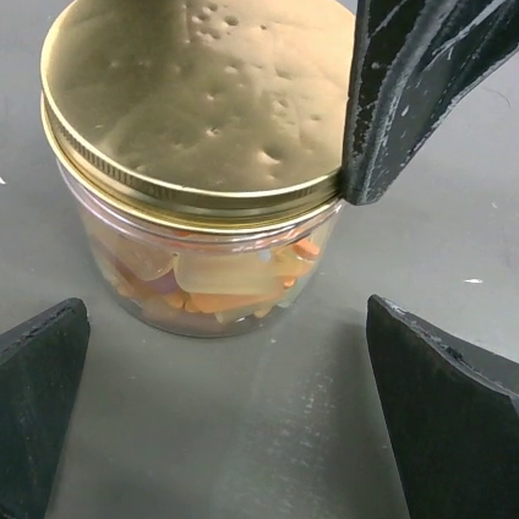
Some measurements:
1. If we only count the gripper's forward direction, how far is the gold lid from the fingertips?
1.7 centimetres
